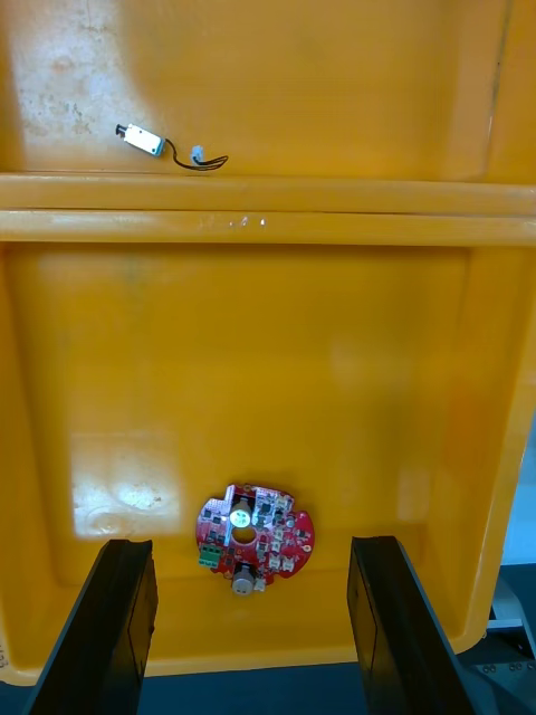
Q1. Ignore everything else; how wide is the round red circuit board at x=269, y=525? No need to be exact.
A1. 9 cm.

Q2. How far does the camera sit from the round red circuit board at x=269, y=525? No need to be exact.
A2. 33 cm.

